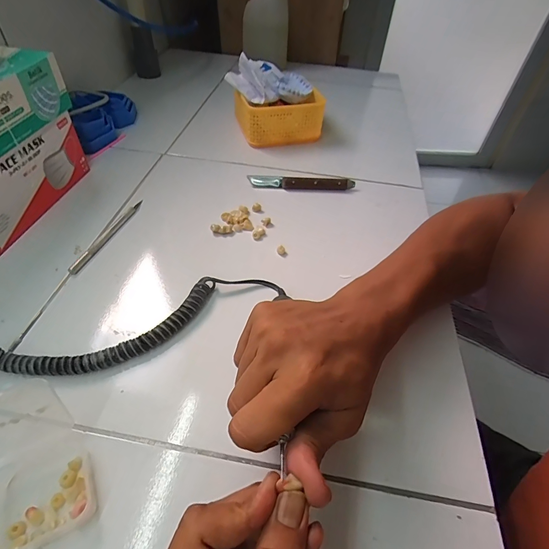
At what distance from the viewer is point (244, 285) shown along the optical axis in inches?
14.15

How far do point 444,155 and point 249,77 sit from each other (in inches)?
63.08

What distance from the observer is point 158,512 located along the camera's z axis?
234 mm

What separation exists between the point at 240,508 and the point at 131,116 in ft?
1.961

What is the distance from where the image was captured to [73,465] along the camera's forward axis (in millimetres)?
244

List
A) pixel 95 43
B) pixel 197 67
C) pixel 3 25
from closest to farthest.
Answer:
pixel 3 25
pixel 95 43
pixel 197 67

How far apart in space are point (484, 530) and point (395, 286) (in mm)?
175

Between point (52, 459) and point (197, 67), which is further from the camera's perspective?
point (197, 67)

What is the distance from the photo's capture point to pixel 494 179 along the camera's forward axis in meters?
1.924

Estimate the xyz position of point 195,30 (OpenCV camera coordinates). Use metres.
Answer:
(-0.180, -0.557, 0.789)

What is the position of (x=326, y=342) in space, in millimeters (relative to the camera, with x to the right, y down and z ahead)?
(33, 43, 217)

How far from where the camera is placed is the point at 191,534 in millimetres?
163

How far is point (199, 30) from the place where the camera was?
79.1cm

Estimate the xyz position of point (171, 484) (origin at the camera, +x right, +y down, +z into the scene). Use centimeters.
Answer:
(-7.3, 14.9, 24.6)

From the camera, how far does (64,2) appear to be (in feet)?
1.906

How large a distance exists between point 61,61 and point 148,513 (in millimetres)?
749

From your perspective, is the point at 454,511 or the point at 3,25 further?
the point at 3,25

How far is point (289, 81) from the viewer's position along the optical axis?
58.4 cm

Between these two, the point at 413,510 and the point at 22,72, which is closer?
the point at 413,510

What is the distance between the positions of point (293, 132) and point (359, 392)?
0.454 meters

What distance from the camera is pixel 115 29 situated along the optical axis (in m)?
0.641

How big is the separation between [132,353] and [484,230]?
34.7 cm

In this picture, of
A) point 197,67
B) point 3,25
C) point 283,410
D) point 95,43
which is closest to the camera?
point 283,410
